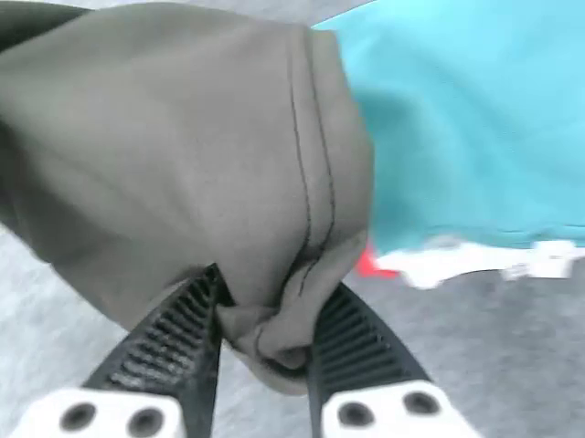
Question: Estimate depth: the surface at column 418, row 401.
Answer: Looks like 9.3 cm.

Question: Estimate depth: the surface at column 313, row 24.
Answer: Looks like 26.3 cm.

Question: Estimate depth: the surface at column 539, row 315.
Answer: Looks like 24.0 cm.

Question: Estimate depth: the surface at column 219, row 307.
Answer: Looks like 12.9 cm.

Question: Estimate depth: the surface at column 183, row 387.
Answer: Looks like 9.8 cm.

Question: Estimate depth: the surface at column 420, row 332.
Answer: Looks like 24.6 cm.

